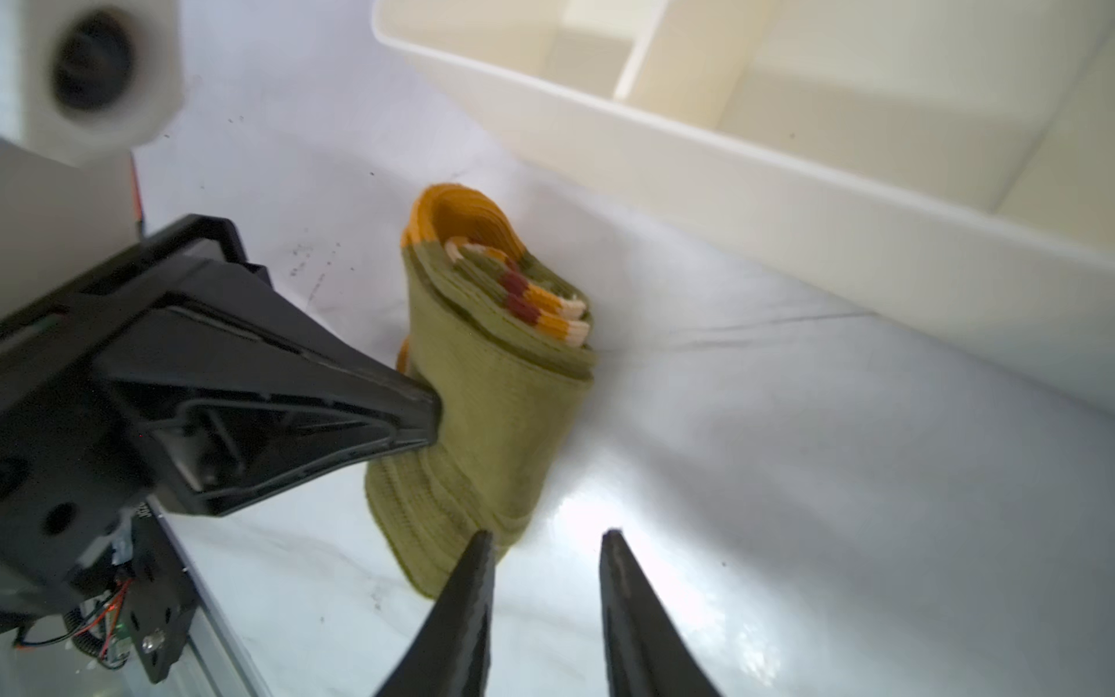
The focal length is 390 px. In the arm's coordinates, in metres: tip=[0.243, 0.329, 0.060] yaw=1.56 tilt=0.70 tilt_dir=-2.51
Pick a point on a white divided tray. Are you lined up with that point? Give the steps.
White divided tray: pixel (915, 100)
Going straight down, the gripper lands at: (601, 492)
Gap right in the picture ≈ 0.088 m
Gap up in the picture ≈ 0.106 m
Picture right, in the arm's axes = (cos(yaw), sin(yaw)) = (cos(1.56), sin(1.56)) = (0.011, 1.000)
Picture up, in the arm's axes = (-sin(yaw), cos(yaw)) = (-1.000, 0.011)
Move = gap right × picture right + gap up × picture up = 0.088 × (0.011, 1.000) + 0.106 × (-1.000, 0.011) = (-0.105, 0.089) m
Target = tip + move = (0.243, 0.329) + (-0.105, 0.089) = (0.138, 0.418) m
Distance to move = √((-0.105)² + 0.089²) = 0.138 m
Lined up (within 0.02 m)? 0.138 ≥ 0.02, so no
